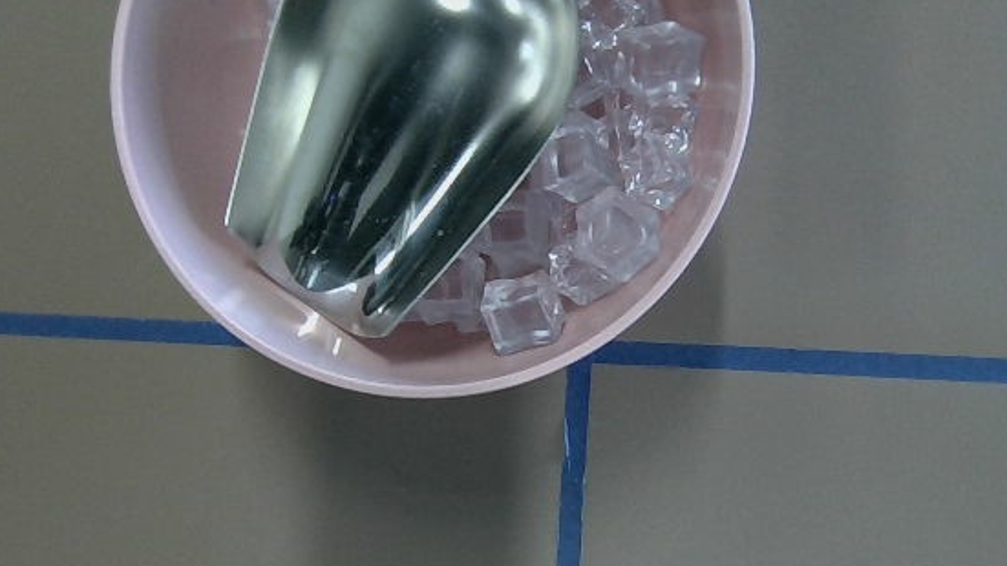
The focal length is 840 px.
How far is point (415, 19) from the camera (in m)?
0.27
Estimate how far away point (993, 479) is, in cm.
34.1
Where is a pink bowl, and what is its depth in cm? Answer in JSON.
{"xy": [190, 22], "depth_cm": 28.9}
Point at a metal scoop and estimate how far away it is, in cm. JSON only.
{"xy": [419, 77], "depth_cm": 27.1}
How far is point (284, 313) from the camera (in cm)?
29.3
